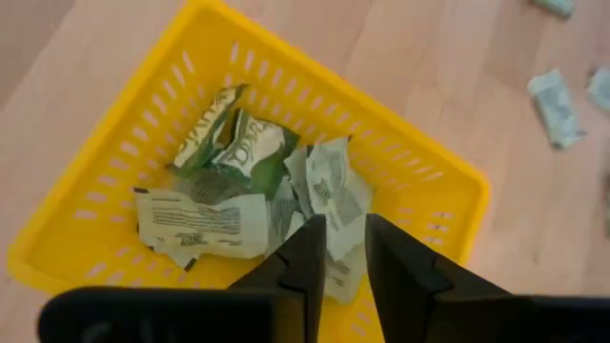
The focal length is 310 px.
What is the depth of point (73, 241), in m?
0.102
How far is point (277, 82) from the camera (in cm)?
13.7
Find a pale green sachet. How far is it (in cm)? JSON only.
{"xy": [547, 87], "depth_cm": 24.6}
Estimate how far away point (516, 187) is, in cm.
22.5
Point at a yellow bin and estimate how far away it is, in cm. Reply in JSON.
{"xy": [77, 248], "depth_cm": 10.3}
